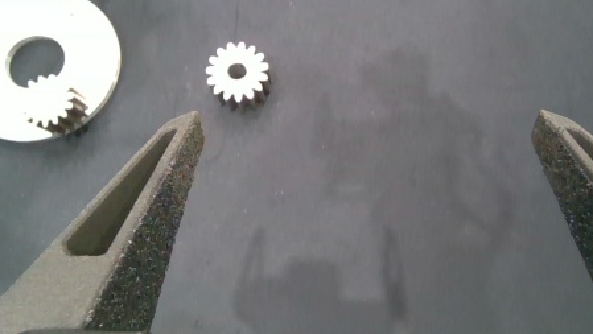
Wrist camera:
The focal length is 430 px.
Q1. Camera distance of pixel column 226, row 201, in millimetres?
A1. From where the picture was taken, pixel column 226, row 201 is about 359 mm away.

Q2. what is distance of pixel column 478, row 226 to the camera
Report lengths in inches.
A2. From where the picture was taken, pixel column 478, row 226 is about 13.7 in away.

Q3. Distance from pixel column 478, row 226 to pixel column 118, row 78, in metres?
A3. In the real scene, pixel column 118, row 78 and pixel column 478, row 226 are separated by 0.332 m, point to point.

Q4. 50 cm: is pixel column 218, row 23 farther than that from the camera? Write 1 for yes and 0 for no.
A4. 0

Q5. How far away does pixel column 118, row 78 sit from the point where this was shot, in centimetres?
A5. The camera sees pixel column 118, row 78 at a depth of 38.0 cm.

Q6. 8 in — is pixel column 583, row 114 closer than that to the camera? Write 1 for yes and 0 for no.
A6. 0

